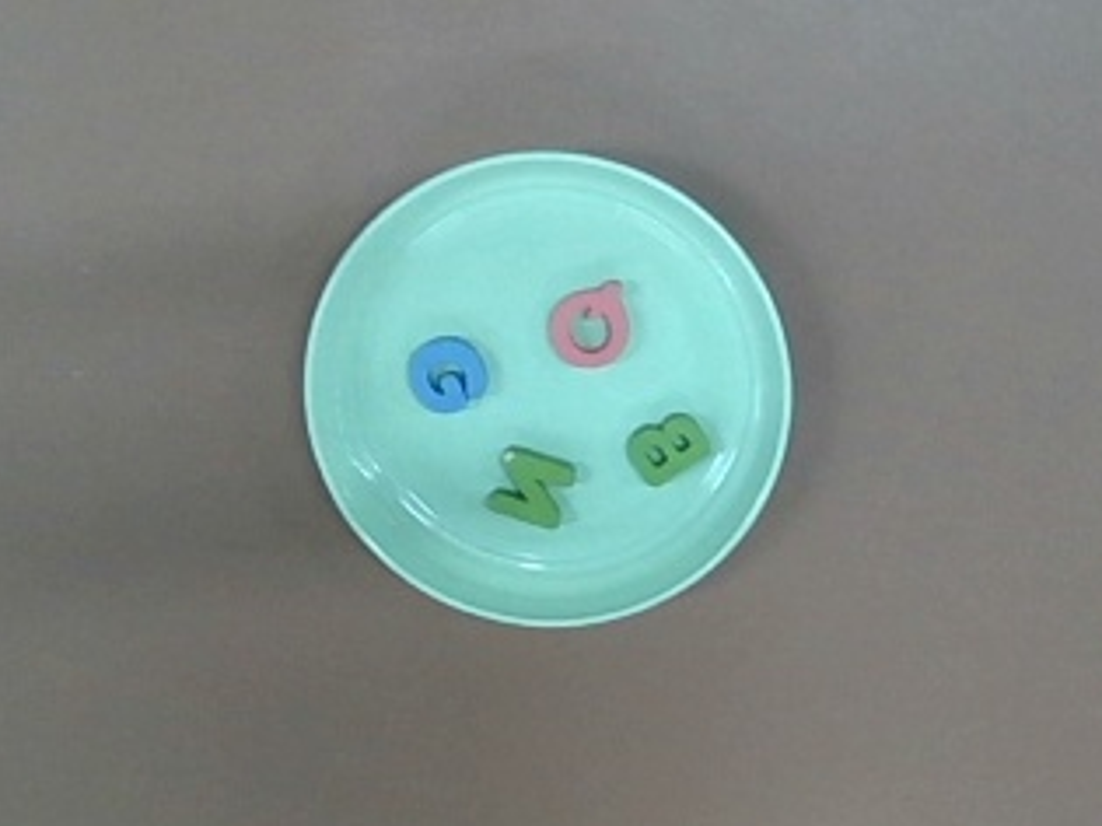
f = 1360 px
From the image, the width of the plate is estimated at 0.197 m.
